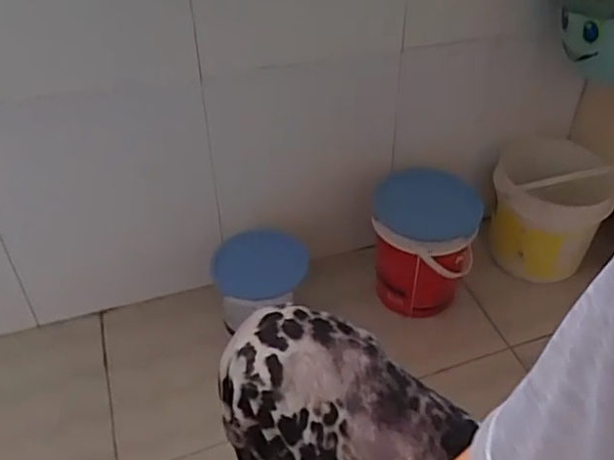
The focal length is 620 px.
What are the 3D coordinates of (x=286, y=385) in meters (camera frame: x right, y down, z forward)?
(-0.013, 0.105, 0.429)

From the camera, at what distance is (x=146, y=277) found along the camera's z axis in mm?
1252

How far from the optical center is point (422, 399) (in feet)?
1.44

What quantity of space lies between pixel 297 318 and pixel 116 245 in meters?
0.80

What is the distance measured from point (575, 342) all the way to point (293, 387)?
0.21m

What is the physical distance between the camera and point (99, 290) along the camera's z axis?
4.155ft

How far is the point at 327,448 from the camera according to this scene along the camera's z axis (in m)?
0.43

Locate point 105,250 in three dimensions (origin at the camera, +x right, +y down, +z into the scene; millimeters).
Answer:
(-368, 36, 1193)

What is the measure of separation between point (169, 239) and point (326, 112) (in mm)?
394

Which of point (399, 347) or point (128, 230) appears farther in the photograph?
point (128, 230)

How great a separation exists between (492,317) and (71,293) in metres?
0.80

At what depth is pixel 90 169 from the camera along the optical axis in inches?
40.35

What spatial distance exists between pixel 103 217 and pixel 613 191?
0.86m

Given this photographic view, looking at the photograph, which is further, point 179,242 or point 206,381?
point 179,242

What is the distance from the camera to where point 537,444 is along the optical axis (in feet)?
0.91

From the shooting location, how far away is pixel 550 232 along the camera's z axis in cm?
103.6

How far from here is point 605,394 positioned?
0.25 m

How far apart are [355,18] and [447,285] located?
0.46m

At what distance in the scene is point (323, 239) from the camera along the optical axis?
4.029ft

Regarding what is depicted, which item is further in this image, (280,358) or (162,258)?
(162,258)

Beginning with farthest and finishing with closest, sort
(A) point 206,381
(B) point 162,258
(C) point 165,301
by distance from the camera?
(B) point 162,258
(C) point 165,301
(A) point 206,381

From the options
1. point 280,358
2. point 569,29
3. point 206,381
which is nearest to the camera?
point 280,358

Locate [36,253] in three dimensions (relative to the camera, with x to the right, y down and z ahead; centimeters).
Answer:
(-48.3, 4.2, 118.0)
